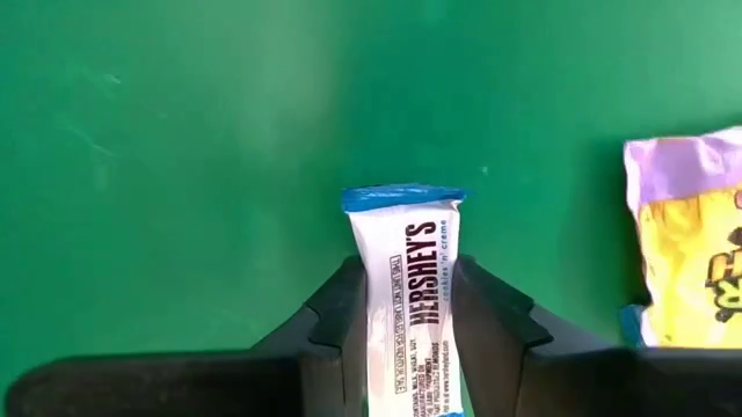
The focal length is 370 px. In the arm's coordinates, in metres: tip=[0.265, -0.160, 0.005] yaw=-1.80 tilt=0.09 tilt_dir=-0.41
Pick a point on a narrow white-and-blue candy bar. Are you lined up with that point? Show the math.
Narrow white-and-blue candy bar: pixel (405, 289)
Going straight down, the gripper lands at: (413, 271)
Gap right in the image: about -0.003 m
Gap up in the image: about 0.000 m
Image right, in the arm's axes = (cos(yaw), sin(yaw)) = (cos(-1.80), sin(-1.80)) = (-0.227, -0.974)
Image up, in the arm's axes = (-sin(yaw), cos(yaw)) = (0.974, -0.227)
Move = gap right * image right + gap up * image up = -0.003 * (-0.227, -0.974) + 0.000 * (0.974, -0.227) = (0.001, 0.003) m
Target = tip + move = (0.265, -0.160) + (0.001, 0.003) = (0.266, -0.157) m
Length of the move = sqrt(0.001^2 + 0.003^2) = 0.003 m
Lined up (within 0.02 m)? 0.003 < 0.02, so yes
